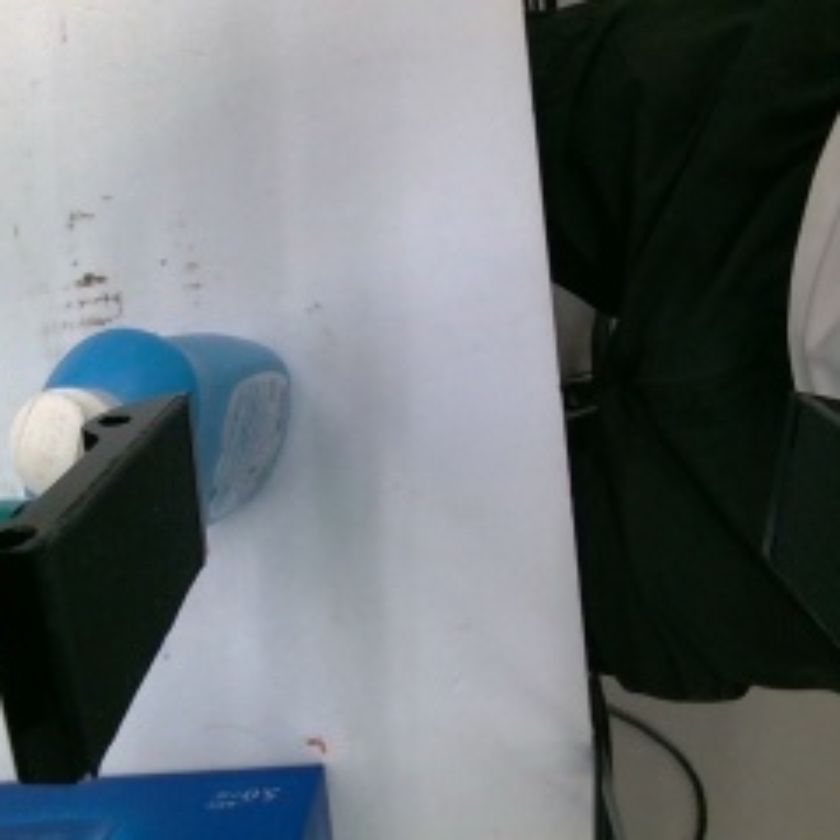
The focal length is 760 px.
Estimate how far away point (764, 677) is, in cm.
43.3
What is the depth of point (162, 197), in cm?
39.5
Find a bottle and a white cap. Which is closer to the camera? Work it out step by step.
Bottle: at (127, 365), depth ≈ 23.1 cm
White cap: at (47, 446), depth ≈ 20.1 cm
Depths: 20.1 < 23.1
Closer: white cap
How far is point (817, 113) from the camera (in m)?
0.38
